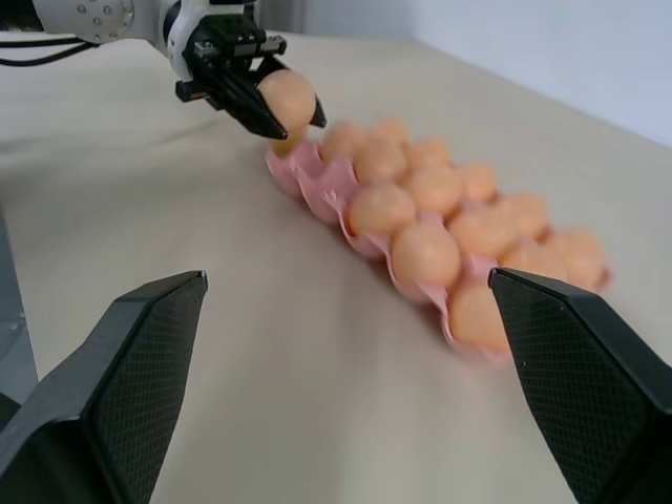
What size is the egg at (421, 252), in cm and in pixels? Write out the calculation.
Real size ~ 4.1 cm
Opposite edges: (390, 250), (459, 256)
Size in the image = sqrt((459 - 390)**2 + (256 - 250)**2) = 69 px
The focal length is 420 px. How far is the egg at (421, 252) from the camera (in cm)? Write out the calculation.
Depth = focal length * real size / size in the image = 420 * 4.1 / 69 = 25.0 cm
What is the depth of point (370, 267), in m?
0.29
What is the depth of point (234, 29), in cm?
29.8
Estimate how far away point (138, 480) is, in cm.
6.5
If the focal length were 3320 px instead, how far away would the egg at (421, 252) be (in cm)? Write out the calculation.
Depth = focal length * real size / size in the image = 3320 * 4.1 / 69 = 197.3 cm
